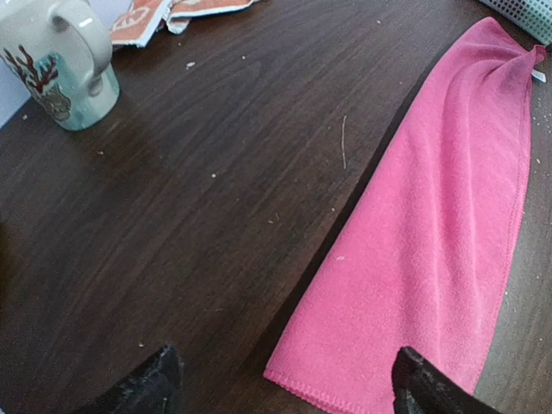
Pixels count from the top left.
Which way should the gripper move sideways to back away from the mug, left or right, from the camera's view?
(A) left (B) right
(B)

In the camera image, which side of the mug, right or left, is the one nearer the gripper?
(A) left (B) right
(B)

